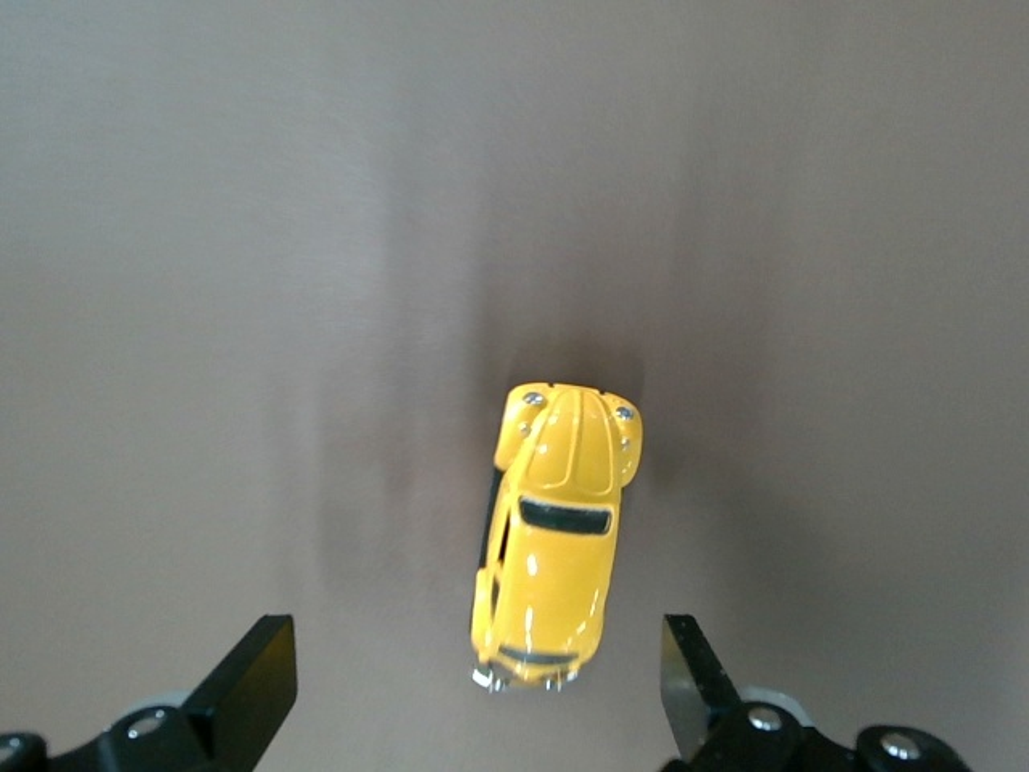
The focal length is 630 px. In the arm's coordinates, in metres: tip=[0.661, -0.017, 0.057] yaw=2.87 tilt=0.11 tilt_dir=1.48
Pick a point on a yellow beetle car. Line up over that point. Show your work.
Yellow beetle car: at (569, 443)
Going straight down, the gripper lands at: (486, 551)
Offset right in the image ≈ 0.028 m
Offset up in the image ≈ 0.039 m
Image right, in the arm's axes = (cos(yaw), sin(yaw)) = (cos(2.87), sin(2.87)) = (-0.963, 0.268)
Image up, in the arm's axes = (-sin(yaw), cos(yaw)) = (-0.268, -0.963)
Move = offset right * image right + offset up * image up = 0.028 * (-0.963, 0.268) + 0.039 * (-0.268, -0.963) = (-0.037, -0.030) m
Goal = tip + move = (0.661, -0.017) + (-0.037, -0.030) = (0.624, -0.047) m
Length of the move = sqrt((-0.037)^2 + (-0.030)^2) = 0.048 m
Lined up already (within 0.02 m)? 0.048 >= 0.02, so no
